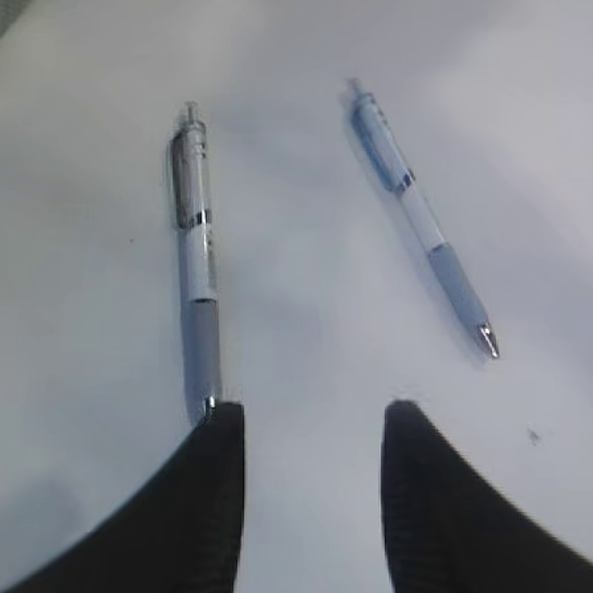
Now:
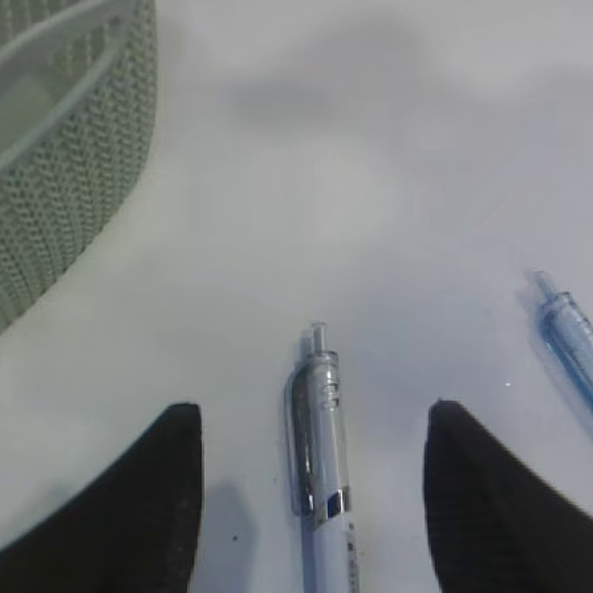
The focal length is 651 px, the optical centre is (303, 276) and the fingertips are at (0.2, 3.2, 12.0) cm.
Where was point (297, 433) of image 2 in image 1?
[176, 177]
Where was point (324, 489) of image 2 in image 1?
[193, 210]
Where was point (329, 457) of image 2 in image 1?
[196, 189]
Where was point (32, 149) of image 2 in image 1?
out of view
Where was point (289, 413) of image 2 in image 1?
[170, 163]
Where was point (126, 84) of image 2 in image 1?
out of view
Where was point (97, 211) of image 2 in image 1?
[1, 12]
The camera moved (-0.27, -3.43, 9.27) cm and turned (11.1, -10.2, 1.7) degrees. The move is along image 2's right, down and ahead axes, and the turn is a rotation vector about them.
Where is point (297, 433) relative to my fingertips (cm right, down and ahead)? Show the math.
In image 1: (176, 177)
Lens distortion: small
Corrected for the turn = (176, 177) rotated by (-11.1, 10.2, -1.7) degrees = (294, 307)
Shift in y = 307 − 433 = -126 px
Pixels from centre = 307 − 276 = 31 px
Depth = (focal length × move down − pixels from centre × move ahead) / shift = (651 × (-3.43) − 31 × 9.27) / (-126) = (-2232.93 − 287.37) / (-126) = -2520.3 / (-126) = 20.0 cm
Right of the camera = (x − centre x) × depth / focal length = (297 − 303) × 20.0 / 651 = -0.2 cm
Down from the camera = (y − centre y) × depth / focal length = (433 − 276) × 20.0 / 651 = 4.8 cm
Offset = (right, down, depth) − fingertips = (-0.2, 4.8, 20.0) − (0.2, 3.2, 12.0) = (-0.4, 1.6, 8.0) cm
Would closing now pinch that exact spot? no
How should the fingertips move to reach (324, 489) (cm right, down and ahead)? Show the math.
In image 1: (193, 210)
Lens distortion: small
Corrected for the turn = (193, 210) rotated by (-11.1, 10.2, -1.7) degrees = (310, 338)
Shift in y = 338 − 489 = -151 px
Pixels from centre = 338 − 276 = 62 px
Depth = (focal length × move down − pixels from centre × move ahead) / shift = (651 × (-3.43) − 62 × 9.27) / (-151) = (-2232.93 − 574.74) / (-151) = -2807.67 / (-151) = 18.6 cm
Right of the camera = (x − centre x) × depth / focal length = (324 − 303) × 18.6 / 651 = 0.6 cm
Down from the camera = (y − centre y) × depth / focal length = (489 − 276) × 18.6 / 651 = 6.1 cm
Offset = (right, down, depth) − fingertips = (0.6, 6.1, 18.6) − (0.2, 3.2, 12.0) = (0.4, 2.9, 6.6) cm
Would closing now pinch that exact spot? no
